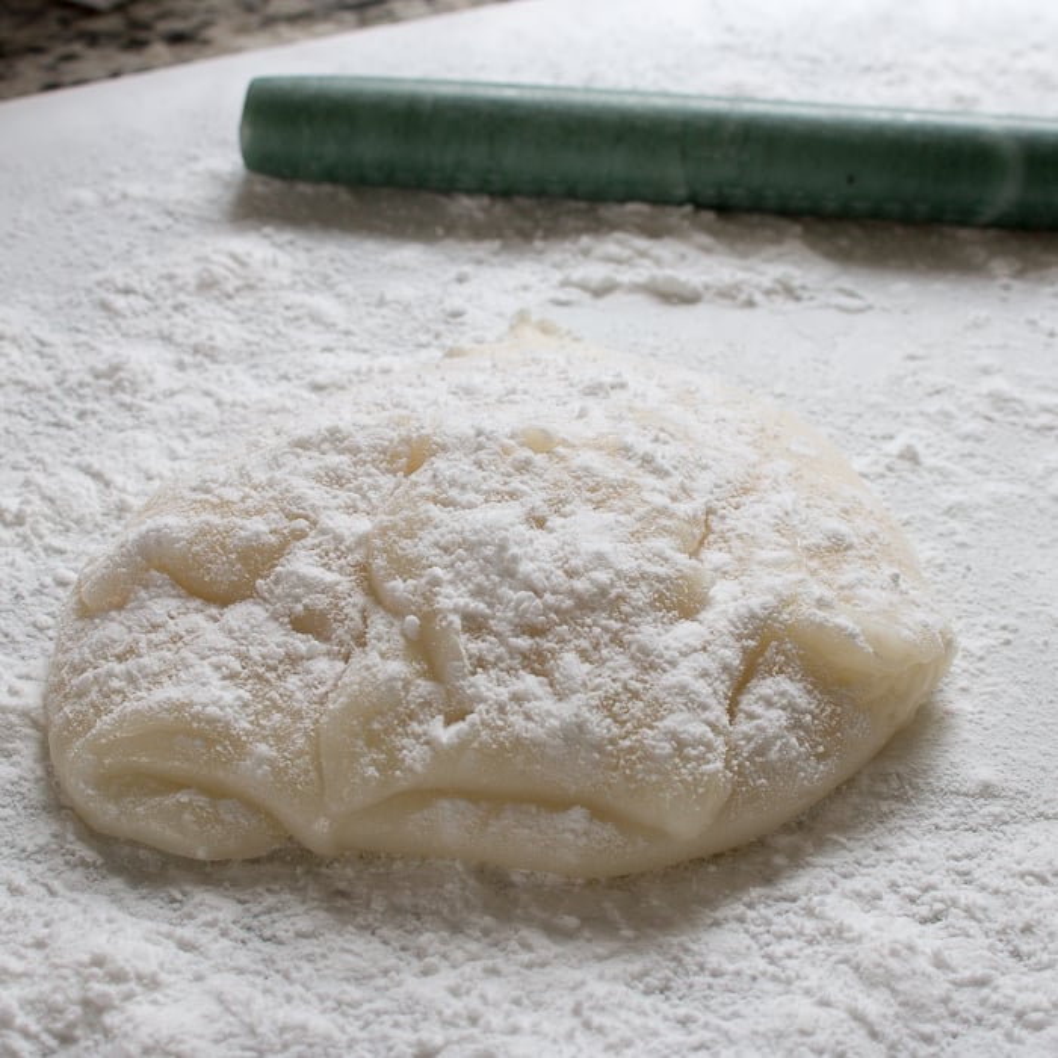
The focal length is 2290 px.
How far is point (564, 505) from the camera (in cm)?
45.4
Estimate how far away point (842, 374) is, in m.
0.556
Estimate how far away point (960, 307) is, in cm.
58.2
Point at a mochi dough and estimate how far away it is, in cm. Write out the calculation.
Location: (499, 624)
Endpoints: (53, 677), (922, 579)
Span in pixels = sqrt((922 - 53)^2 + (677 - 579)^2) = 875 px
True span ≈ 17.0 cm
Depth = focal length * true span / span in pixels = 2290 * 17.0 / 875 = 44.5 cm
